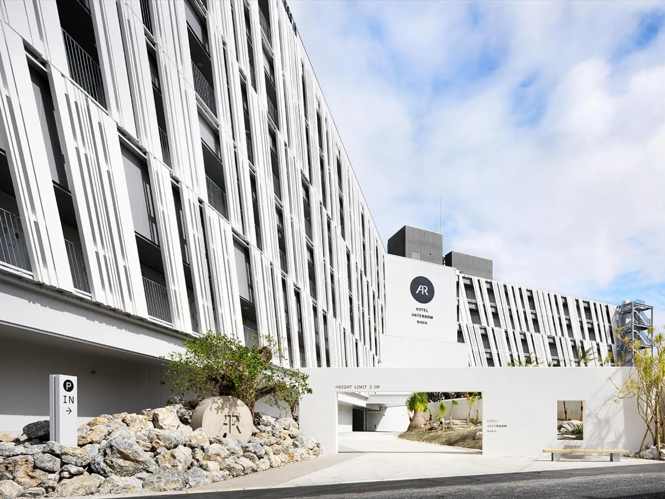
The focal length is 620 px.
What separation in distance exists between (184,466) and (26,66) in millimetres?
9333

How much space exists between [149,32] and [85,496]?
515 inches

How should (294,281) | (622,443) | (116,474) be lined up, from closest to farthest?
1. (116,474)
2. (622,443)
3. (294,281)

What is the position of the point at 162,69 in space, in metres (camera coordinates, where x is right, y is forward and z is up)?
(-5.18, 18.92, 5.49)

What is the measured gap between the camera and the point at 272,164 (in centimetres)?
2950

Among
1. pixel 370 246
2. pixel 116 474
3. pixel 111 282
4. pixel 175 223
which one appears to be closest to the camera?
pixel 116 474

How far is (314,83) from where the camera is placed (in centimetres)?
3834

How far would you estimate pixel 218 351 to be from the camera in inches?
765

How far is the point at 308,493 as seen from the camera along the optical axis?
12351 mm

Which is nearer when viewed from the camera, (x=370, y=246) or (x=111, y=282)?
(x=111, y=282)

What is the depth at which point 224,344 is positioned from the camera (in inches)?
769

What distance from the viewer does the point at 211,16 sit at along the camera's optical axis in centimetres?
2270

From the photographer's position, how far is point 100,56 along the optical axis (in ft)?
52.2

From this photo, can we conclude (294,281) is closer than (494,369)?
No

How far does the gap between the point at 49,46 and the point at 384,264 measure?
4578 cm

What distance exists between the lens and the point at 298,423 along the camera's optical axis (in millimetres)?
23545

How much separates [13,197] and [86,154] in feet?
6.70

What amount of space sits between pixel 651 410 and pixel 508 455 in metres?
5.28

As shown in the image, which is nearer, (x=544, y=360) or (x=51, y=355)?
(x=51, y=355)

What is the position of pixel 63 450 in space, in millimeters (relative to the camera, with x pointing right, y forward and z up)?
(-5427, 12541, -4063)

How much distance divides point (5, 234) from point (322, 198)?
26058 mm

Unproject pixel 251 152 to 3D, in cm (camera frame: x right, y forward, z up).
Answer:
(-343, 2634, 411)

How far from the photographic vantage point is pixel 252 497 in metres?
11.9
